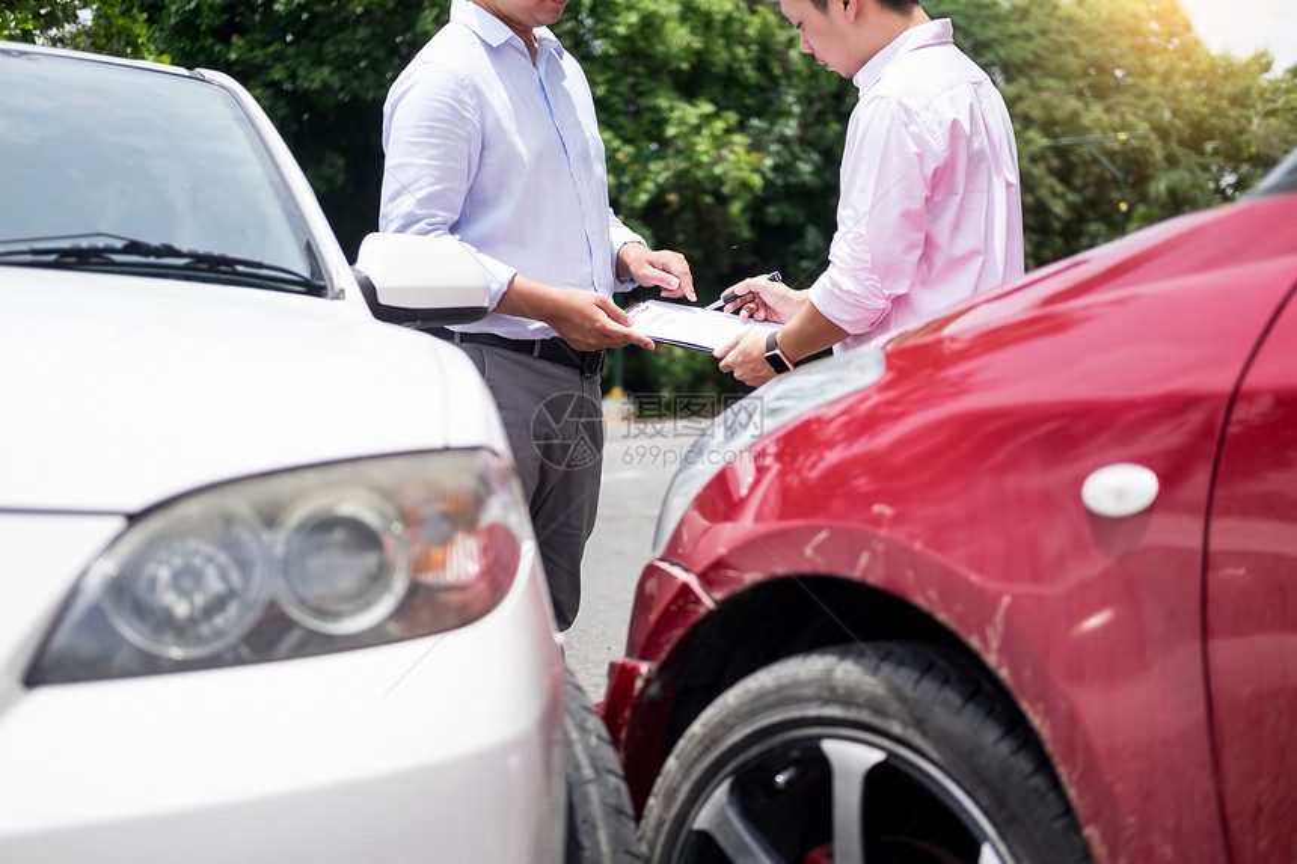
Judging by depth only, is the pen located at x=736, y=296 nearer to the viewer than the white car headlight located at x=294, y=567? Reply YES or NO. NO
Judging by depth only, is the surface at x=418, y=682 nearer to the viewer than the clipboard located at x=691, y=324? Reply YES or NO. YES
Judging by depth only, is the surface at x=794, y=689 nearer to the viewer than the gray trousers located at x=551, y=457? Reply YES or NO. YES
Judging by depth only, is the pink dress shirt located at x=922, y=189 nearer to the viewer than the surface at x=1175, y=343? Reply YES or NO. NO
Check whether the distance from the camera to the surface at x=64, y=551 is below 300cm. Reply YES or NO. YES
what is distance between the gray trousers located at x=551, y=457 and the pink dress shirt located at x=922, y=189 0.904m
